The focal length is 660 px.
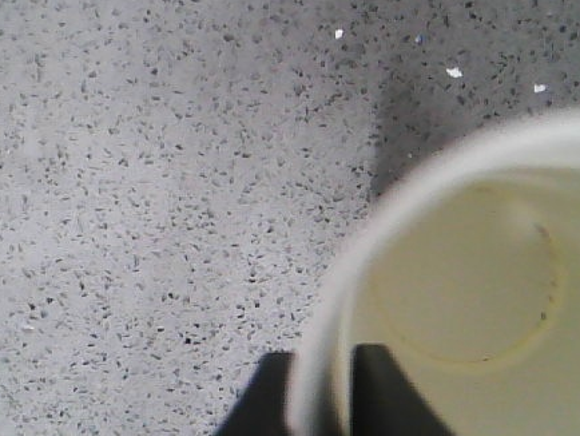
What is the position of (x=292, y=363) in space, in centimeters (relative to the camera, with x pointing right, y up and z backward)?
(0.0, -2.4, -10.7)

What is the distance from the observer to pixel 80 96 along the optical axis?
237 mm

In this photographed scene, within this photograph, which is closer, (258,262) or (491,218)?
(491,218)

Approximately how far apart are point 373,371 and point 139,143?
0.156m

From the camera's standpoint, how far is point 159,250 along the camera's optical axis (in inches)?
9.27

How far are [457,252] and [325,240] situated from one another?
46mm

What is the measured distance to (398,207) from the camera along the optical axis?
8.80 inches

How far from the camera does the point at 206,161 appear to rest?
9.17 inches

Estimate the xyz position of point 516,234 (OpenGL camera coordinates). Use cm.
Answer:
(7.0, -0.5, -20.3)

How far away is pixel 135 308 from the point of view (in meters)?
0.237

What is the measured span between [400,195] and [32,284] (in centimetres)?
13.4

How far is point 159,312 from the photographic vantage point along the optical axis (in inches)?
9.32

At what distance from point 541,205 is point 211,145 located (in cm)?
11.2

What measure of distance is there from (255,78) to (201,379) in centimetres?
10.8

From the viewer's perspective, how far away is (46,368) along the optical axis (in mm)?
242

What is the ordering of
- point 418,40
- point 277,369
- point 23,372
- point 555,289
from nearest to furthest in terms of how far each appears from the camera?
point 277,369 → point 555,289 → point 418,40 → point 23,372

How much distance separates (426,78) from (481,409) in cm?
10.8

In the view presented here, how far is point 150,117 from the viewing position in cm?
23.5

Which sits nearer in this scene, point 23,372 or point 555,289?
point 555,289

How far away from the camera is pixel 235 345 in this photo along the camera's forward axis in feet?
0.767

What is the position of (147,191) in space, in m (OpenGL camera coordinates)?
(-0.050, 0.009, -0.235)

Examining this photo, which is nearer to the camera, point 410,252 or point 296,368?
point 296,368

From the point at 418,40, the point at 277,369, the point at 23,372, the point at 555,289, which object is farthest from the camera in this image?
the point at 23,372
